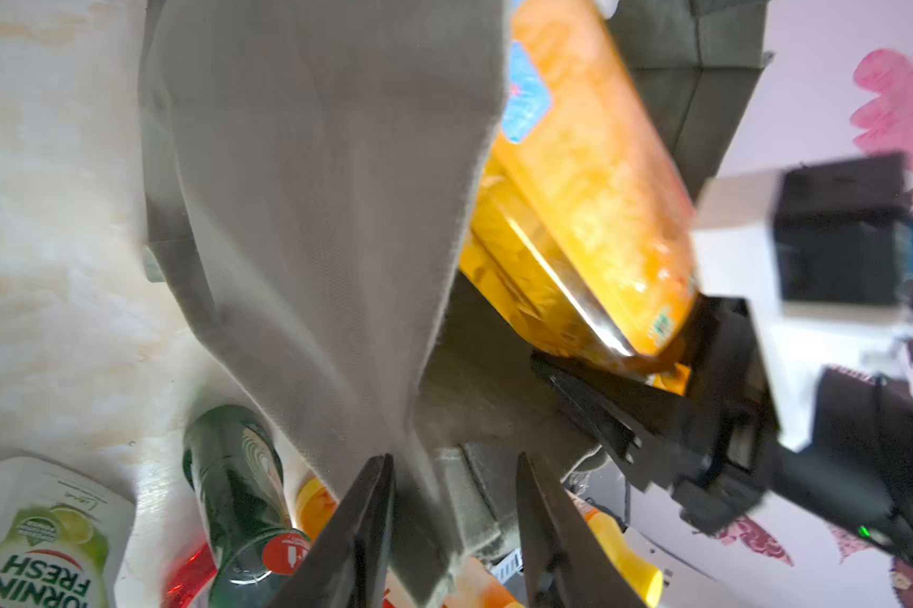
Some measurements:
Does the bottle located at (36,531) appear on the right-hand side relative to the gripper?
no
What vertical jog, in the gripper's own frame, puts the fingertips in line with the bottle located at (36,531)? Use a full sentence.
Aligning the fingers with the bottle located at (36,531), as seen in the wrist camera, takes a vertical move of 108 mm down.
